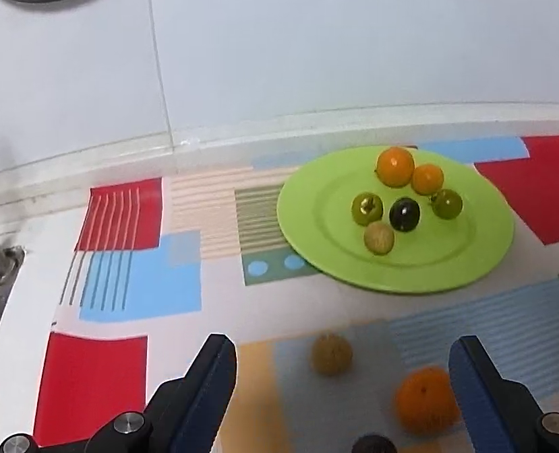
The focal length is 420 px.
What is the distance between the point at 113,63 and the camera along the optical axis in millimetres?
374

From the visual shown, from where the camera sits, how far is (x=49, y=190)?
1.412 feet

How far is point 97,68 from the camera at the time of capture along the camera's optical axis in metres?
0.374

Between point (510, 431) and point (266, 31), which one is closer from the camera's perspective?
point (510, 431)

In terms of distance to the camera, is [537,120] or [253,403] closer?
[253,403]

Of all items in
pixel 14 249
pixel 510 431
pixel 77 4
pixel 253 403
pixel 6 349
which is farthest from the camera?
pixel 14 249

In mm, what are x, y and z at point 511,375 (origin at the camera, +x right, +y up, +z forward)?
(155, -103, 236)

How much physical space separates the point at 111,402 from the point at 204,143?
0.286 metres

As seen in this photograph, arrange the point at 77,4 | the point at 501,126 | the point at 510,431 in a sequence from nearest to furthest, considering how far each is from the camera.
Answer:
the point at 510,431, the point at 77,4, the point at 501,126

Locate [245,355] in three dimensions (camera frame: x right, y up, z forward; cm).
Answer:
(-2.5, -8.8, 27.7)

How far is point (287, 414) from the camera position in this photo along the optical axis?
0.782 ft

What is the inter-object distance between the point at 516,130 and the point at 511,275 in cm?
25.8

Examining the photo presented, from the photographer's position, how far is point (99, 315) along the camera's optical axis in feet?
1.015

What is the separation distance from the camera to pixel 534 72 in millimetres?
434

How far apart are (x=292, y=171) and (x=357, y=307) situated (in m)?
0.187

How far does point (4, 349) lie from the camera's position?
290 millimetres

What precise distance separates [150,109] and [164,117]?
0.060 feet

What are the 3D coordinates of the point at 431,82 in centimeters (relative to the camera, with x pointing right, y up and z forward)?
(17.1, 16.9, 43.5)

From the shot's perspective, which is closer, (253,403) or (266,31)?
(253,403)

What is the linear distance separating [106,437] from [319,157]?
39.2 centimetres

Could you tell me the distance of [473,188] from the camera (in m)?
0.385

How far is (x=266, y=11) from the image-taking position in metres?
0.367

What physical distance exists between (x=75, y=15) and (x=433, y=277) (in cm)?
40.8
